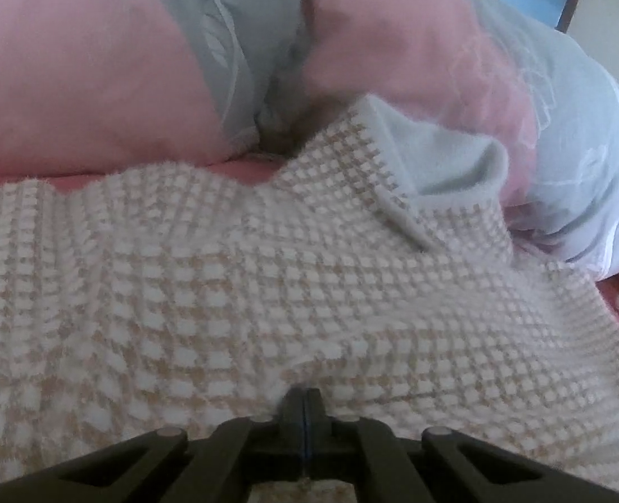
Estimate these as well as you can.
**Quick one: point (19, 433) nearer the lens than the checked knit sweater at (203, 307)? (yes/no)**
Yes

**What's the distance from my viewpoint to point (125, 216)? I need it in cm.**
Approx. 22.1 cm

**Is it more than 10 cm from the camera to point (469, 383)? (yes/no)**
Yes

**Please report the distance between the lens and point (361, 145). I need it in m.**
Approx. 0.320 m

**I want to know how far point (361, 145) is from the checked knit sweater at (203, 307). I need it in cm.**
Approx. 19.8 cm

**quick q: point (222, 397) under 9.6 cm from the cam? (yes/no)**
No

